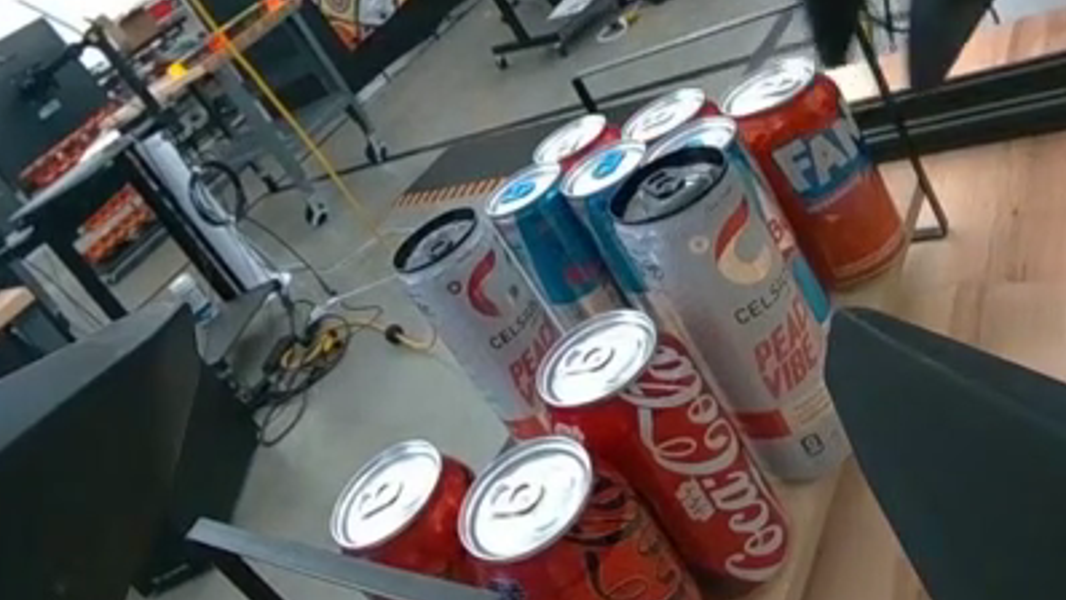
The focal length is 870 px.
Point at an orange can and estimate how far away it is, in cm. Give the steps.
Location: (799, 132)
Endpoints: (764, 68), (877, 275)
Apparent size = √((877 - 764)² + (275 - 68)²) = 236 px
Physical size ≈ 13.1 cm
Distance = focal length × physical size / apparent size = 870 × 13.1 / 236 = 48.3 cm
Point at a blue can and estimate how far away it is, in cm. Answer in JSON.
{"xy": [531, 218], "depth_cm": 50.0}
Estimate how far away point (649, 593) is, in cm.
29.4
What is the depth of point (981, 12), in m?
0.265
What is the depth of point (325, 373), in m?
2.955
